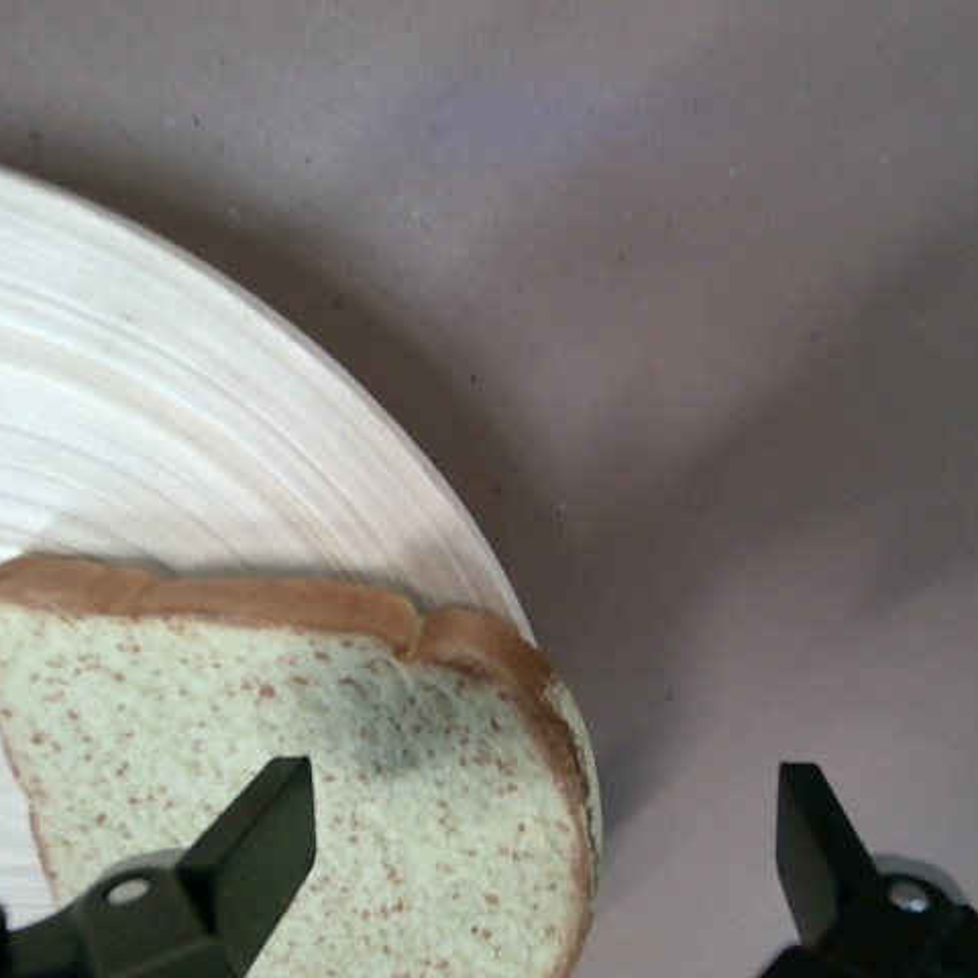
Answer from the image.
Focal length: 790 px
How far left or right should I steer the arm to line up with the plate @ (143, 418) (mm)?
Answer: Left by 85 millimetres.
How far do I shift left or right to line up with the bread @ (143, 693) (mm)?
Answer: Left by 88 millimetres.
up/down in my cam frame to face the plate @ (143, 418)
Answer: Up.
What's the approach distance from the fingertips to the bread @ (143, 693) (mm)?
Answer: 7 millimetres.
